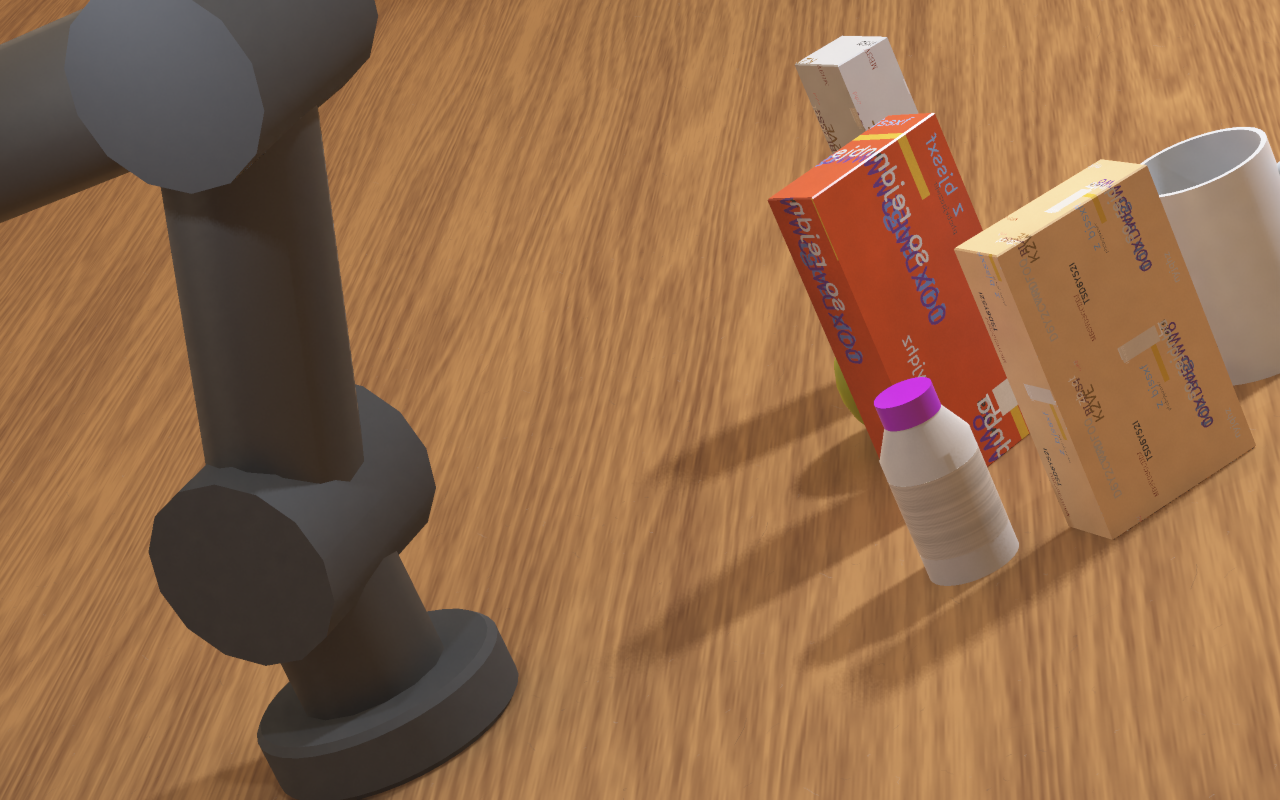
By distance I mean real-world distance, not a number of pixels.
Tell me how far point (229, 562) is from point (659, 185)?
880 millimetres

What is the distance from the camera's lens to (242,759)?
177.4 centimetres

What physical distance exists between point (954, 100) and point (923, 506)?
798 mm

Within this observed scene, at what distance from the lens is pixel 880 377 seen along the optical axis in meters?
1.677

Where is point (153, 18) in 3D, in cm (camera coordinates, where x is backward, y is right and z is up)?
(-148.5, -22.1, 17.3)

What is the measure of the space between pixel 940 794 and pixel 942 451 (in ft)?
0.712

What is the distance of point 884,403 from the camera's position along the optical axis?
158.3 cm

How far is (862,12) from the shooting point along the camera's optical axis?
2.657m

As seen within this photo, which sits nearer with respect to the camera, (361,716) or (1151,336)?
(1151,336)

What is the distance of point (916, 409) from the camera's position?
1.574m

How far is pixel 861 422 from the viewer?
178.2 cm

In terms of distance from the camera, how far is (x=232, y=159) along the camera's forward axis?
4.942 ft

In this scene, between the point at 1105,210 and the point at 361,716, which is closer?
the point at 1105,210

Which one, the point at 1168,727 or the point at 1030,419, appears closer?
the point at 1168,727

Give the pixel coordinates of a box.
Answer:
(1106, 347)

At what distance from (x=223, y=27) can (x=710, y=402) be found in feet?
1.903

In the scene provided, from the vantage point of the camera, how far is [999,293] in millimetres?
1538

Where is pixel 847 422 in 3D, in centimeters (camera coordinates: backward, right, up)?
(-185.4, 11.8, -1.3)
